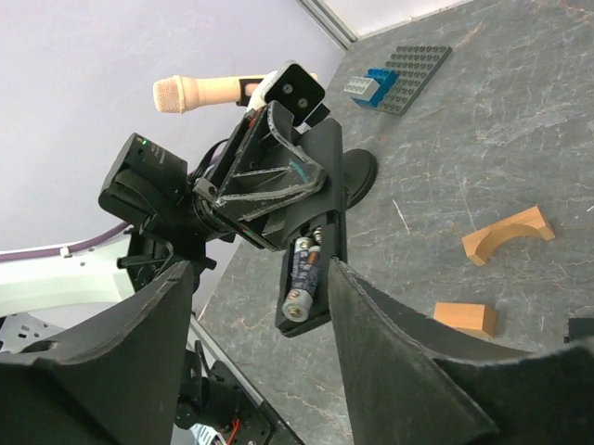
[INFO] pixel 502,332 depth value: 0.389 m
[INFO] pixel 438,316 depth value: 0.415 m
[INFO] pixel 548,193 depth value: 0.425 m
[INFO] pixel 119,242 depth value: 0.378 m
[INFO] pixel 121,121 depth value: 0.728 m
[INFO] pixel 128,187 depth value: 0.324 m
